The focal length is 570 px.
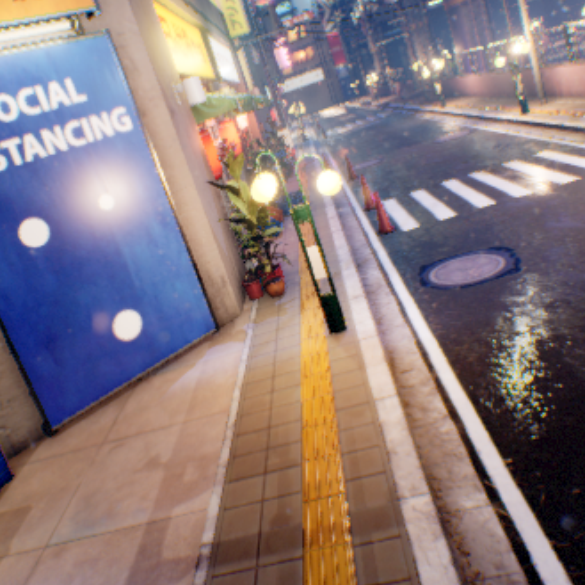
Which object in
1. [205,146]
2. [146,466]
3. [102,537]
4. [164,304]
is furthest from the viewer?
[205,146]

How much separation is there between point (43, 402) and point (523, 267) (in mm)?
6418

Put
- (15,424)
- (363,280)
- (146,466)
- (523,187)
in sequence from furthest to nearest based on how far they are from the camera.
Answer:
(523,187), (363,280), (15,424), (146,466)

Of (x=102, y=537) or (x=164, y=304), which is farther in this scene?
(x=164, y=304)

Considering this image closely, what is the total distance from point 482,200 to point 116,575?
9.69 metres

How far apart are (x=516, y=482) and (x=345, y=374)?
7.06ft

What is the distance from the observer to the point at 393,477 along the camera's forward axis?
14.7 ft

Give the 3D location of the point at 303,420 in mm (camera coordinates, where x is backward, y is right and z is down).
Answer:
(-5600, 82, 1206)

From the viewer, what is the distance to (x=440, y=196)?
1291cm

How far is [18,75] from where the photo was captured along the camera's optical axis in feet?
20.7

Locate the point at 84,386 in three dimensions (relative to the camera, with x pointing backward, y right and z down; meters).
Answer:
(-7.08, -2.63, 1.16)

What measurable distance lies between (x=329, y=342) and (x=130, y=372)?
2.67 m

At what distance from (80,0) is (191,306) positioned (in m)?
4.28

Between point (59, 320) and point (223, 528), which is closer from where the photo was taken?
point (223, 528)

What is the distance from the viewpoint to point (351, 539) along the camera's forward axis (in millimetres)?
4049

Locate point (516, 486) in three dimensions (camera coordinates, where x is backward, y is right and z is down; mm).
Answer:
(-4365, 1599, 1377)

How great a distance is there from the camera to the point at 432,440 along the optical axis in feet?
16.7

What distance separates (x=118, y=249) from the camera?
7282mm

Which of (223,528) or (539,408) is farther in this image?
(539,408)

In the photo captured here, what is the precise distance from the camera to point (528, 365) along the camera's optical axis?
18.8 ft

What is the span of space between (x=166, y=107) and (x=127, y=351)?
3475mm

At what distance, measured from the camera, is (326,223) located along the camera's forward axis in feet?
42.6

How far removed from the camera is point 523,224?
9478 mm
